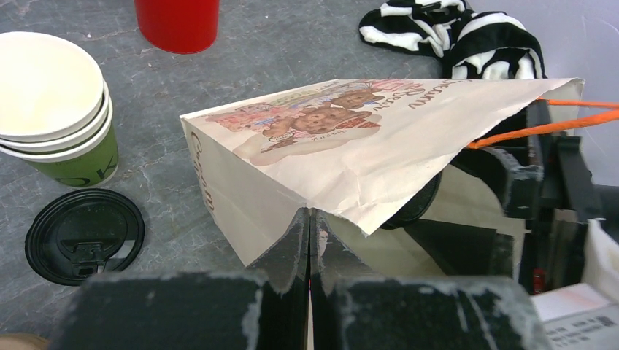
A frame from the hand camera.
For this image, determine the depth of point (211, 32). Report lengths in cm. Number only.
44.0
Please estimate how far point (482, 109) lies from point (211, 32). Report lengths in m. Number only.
0.396
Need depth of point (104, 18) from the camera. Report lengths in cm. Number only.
41.7
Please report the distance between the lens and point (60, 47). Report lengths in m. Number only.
0.239
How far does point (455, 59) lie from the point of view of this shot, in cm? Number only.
57.2
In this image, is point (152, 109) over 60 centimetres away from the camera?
No
